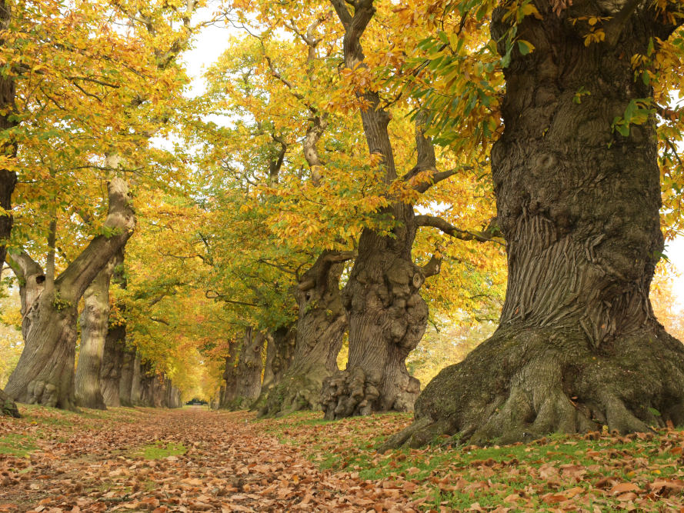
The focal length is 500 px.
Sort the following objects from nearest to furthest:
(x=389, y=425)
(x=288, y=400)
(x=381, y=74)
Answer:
(x=381, y=74) → (x=389, y=425) → (x=288, y=400)

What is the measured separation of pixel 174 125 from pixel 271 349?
11.9 m

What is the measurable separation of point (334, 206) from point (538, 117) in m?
5.08

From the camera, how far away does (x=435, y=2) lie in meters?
5.59

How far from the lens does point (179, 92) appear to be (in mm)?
15186

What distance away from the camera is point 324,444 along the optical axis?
8325 mm

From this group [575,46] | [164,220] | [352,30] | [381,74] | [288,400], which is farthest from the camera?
[164,220]

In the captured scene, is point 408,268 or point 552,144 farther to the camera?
point 408,268

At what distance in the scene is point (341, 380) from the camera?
12306mm

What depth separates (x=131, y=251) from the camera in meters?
25.8

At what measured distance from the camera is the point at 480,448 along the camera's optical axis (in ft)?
17.4

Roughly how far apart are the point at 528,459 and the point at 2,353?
204 feet

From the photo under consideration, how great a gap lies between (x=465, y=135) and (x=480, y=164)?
6.29 meters

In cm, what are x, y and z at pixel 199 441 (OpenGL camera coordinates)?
(-294, -381, -1028)

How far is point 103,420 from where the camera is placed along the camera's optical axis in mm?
15372

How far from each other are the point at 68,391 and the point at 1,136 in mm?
8785

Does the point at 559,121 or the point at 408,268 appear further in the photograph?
the point at 408,268

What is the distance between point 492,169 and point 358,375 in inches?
260

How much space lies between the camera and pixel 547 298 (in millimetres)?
6308

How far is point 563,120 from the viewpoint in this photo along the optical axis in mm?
6397

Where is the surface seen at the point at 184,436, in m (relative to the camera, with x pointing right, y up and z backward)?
(-3.69, -4.21, -11.64)

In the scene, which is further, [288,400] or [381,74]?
[288,400]

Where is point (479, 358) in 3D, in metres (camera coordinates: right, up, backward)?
(1.74, -1.29, -6.33)
